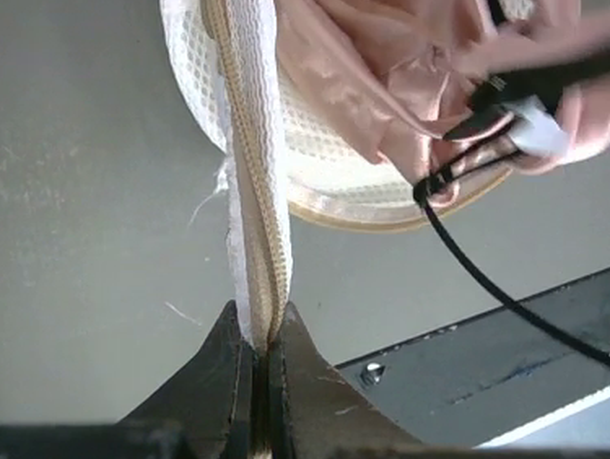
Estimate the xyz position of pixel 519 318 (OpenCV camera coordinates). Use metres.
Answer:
(0.157, 0.065, 0.477)

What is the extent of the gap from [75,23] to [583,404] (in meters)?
0.497

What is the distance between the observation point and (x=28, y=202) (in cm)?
29.0

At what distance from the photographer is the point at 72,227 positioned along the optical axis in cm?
30.4

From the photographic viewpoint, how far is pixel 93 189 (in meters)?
0.303

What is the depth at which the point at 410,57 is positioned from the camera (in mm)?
264

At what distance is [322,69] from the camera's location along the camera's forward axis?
0.265 meters

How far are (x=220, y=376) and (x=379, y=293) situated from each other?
12.61 inches

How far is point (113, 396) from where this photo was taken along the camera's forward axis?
0.347m

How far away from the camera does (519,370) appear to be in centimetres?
49.5

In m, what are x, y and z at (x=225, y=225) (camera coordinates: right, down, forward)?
(-0.043, -0.002, 0.342)

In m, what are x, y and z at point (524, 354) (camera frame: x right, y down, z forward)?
(0.166, 0.094, 0.492)

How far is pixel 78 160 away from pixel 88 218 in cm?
3.0

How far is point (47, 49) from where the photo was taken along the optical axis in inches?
10.70

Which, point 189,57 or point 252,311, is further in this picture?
point 189,57

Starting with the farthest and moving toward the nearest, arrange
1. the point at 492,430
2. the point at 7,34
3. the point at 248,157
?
the point at 492,430 > the point at 7,34 > the point at 248,157

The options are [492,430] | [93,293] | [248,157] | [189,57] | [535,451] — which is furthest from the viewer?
[492,430]

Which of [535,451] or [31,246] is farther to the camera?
[31,246]

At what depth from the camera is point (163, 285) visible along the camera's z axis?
338 millimetres

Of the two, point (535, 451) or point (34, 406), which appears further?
point (34, 406)

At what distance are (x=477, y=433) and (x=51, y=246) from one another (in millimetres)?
354

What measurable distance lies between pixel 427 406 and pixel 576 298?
0.478 ft

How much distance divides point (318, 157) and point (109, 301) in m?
0.133
